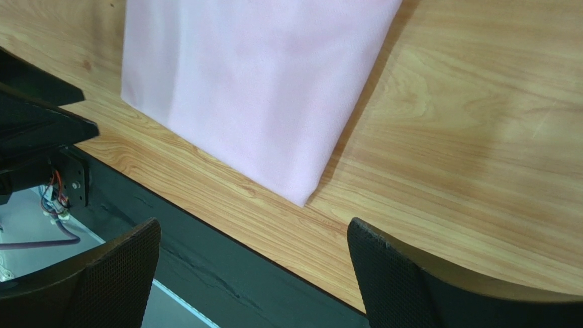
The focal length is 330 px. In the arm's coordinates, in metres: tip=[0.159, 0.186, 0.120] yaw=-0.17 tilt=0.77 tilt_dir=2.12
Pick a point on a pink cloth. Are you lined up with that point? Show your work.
Pink cloth: at (247, 69)
Going straight down, the gripper lands at: (341, 160)
Gap right in the image ≈ -0.081 m
Gap up in the image ≈ 0.065 m
Image right, in the arm's axes = (cos(yaw), sin(yaw)) = (cos(-0.17), sin(-0.17)) = (0.986, -0.169)
Image up, in the arm's axes = (-sin(yaw), cos(yaw)) = (0.169, 0.986)
Move = gap right × image right + gap up × image up = -0.081 × (0.986, -0.169) + 0.065 × (0.169, 0.986) = (-0.069, 0.078) m
Target = tip + move = (0.159, 0.186) + (-0.069, 0.078) = (0.090, 0.264) m
Distance to move = √((-0.069)² + 0.078²) = 0.104 m
Lined up (within 0.02 m)? 0.104 ≥ 0.02, so no
